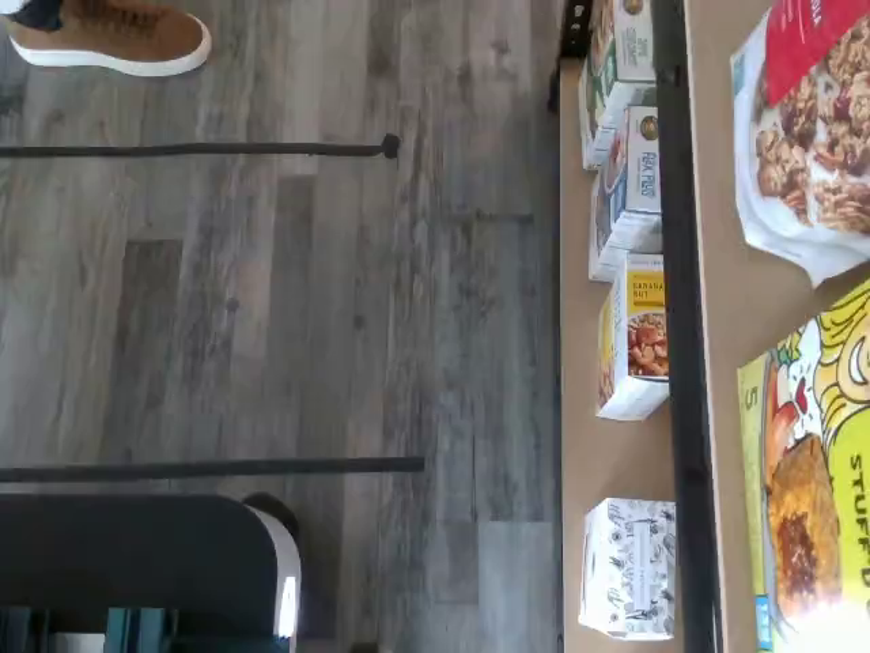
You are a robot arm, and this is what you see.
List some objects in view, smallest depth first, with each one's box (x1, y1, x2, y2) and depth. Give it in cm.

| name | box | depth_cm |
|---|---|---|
| yellow food box | [738, 280, 870, 652] | 27.3 |
| red white granola bag | [731, 0, 870, 286] | 31.0 |
| white food box | [578, 498, 677, 641] | 76.4 |
| white food box | [597, 253, 669, 420] | 81.7 |
| white food box | [589, 106, 662, 282] | 86.6 |
| white food box | [580, 0, 655, 151] | 89.0 |
| white food box | [578, 65, 616, 170] | 102.3 |
| brown shoe | [7, 0, 211, 76] | 126.0 |

